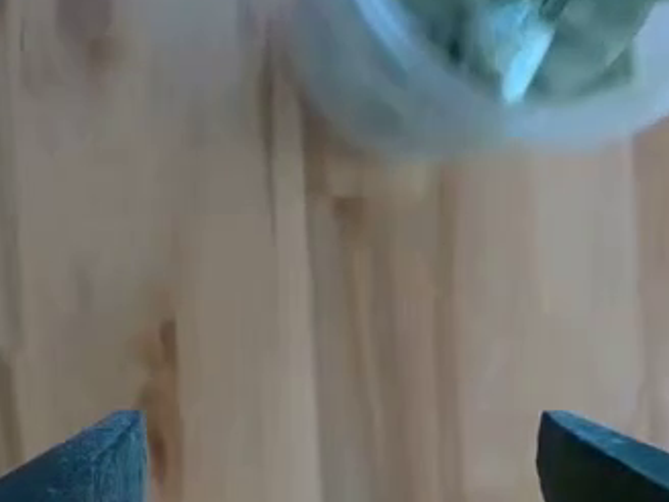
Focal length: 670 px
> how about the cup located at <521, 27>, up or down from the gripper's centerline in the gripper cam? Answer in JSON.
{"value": "up"}
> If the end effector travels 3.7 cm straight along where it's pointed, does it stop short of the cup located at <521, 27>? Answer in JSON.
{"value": true}
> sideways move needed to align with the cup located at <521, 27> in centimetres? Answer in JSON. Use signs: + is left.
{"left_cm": -4.3}
